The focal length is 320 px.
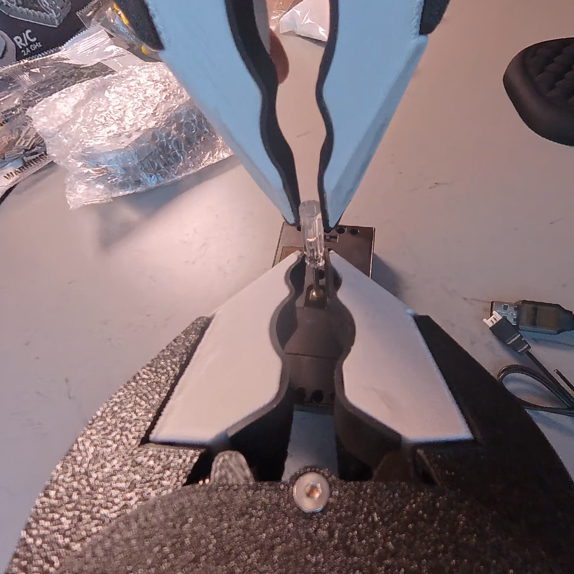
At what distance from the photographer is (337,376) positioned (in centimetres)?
7.7

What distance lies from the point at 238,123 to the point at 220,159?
18.2 cm

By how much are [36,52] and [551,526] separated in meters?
0.567

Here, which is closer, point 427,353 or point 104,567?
point 104,567

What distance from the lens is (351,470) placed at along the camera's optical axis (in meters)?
0.148

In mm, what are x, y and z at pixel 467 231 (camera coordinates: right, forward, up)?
(122, 202, 37)

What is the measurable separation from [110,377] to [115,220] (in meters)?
0.121

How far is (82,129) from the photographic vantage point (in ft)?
0.808

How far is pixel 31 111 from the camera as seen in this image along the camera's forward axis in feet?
0.822

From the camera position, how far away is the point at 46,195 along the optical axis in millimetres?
277

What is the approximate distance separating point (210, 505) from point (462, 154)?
0.274m

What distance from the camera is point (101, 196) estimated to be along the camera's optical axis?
0.237 m

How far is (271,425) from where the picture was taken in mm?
70

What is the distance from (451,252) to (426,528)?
183mm

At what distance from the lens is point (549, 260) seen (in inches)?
7.17

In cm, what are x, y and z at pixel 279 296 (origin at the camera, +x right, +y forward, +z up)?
(-0.2, 10.6, -0.3)

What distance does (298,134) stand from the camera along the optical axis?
0.275 metres

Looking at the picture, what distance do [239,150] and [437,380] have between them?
0.087 metres

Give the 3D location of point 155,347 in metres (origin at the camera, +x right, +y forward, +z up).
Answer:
(-0.075, 0.197, -0.035)
